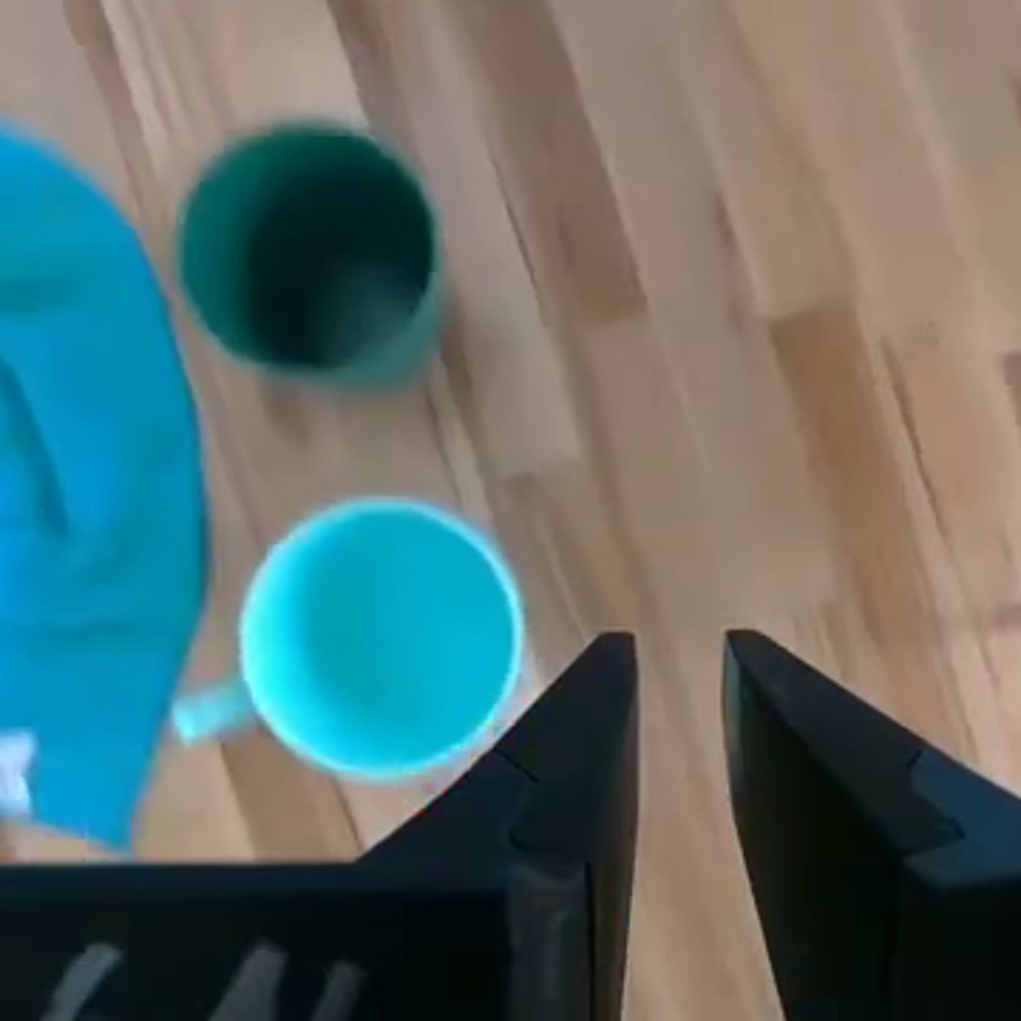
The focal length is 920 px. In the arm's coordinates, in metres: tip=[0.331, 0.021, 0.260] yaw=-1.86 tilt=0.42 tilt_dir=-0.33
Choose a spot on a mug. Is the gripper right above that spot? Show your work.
Mug: pixel (381, 639)
Going straight down, the gripper lands at: (616, 595)
Offset right in the picture ~ -0.092 m
Offset up in the picture ~ -0.017 m
Picture right, in the arm's axes = (cos(yaw), sin(yaw)) = (cos(-1.86), sin(-1.86)) = (-0.285, -0.958)
Picture up, in the arm's axes = (-sin(yaw), cos(yaw)) = (0.958, -0.285)
Move = offset right * picture right + offset up * picture up = -0.092 * (-0.285, -0.958) + (-0.017) * (0.958, -0.285) = (0.010, 0.093) m
New position = tip + move = (0.331, 0.021) + (0.010, 0.093) = (0.341, 0.114) m
Distance to move = sqrt(0.010**2 + 0.093**2) = 0.094 m
Lined up (within 0.02 m)? 0.094 >= 0.02, so no
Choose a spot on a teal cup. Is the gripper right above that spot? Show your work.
Teal cup: pixel (307, 250)
Going straight down, the gripper lands at: (616, 595)
Offset right in the picture ~ -0.119 m
Offset up in the picture ~ 0.133 m
Picture right, in the arm's axes = (cos(yaw), sin(yaw)) = (cos(-1.86), sin(-1.86)) = (-0.285, -0.958)
Picture up, in the arm's axes = (-sin(yaw), cos(yaw)) = (0.958, -0.285)
Move = offset right * picture right + offset up * picture up = -0.119 * (-0.285, -0.958) + 0.133 * (0.958, -0.285) = (0.161, 0.076) m
New position = tip + move = (0.331, 0.021) + (0.161, 0.076) = (0.492, 0.097) m
Distance to move = sqrt(0.161**2 + 0.076**2) = 0.178 m
Lined up (within 0.02 m)? 0.178 >= 0.02, so no
